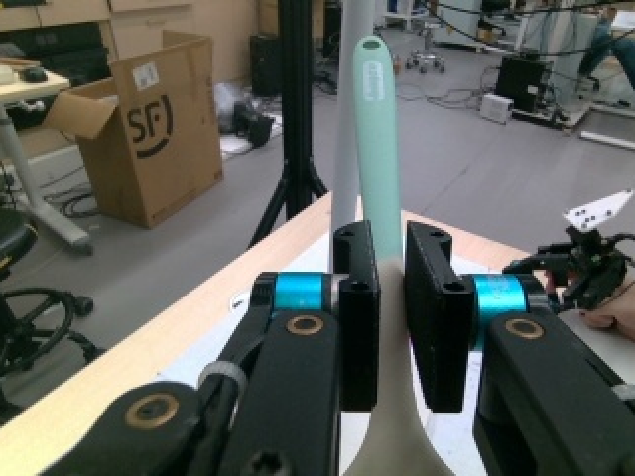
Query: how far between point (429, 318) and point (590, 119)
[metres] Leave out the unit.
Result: 3.67
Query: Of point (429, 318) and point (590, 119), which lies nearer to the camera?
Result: point (429, 318)
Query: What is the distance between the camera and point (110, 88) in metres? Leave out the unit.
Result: 1.73
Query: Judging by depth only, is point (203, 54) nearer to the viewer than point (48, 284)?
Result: no
